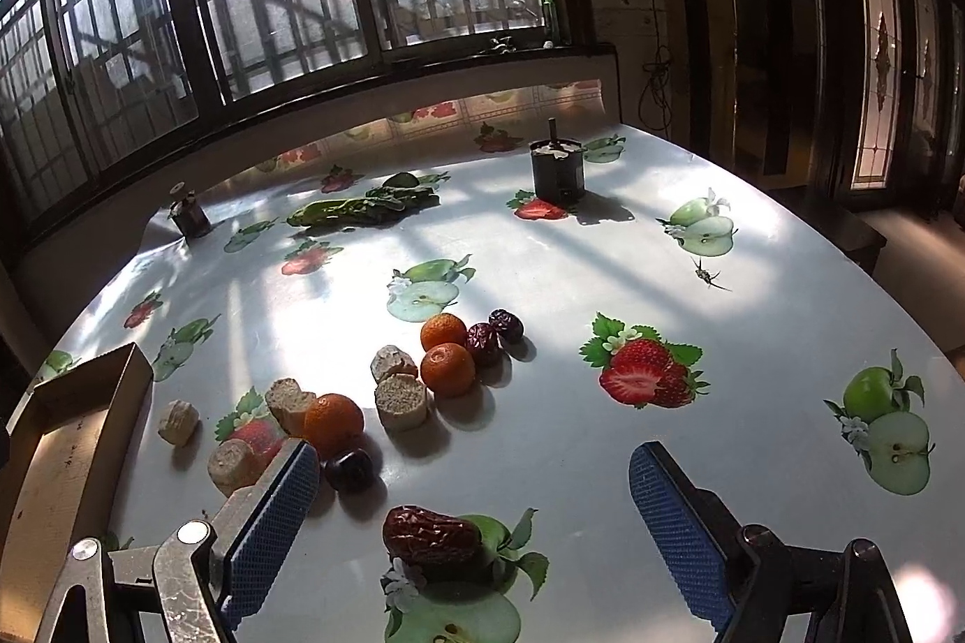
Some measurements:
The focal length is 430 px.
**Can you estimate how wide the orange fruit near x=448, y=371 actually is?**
33 mm

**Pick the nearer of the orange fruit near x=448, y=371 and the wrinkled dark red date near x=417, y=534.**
the wrinkled dark red date

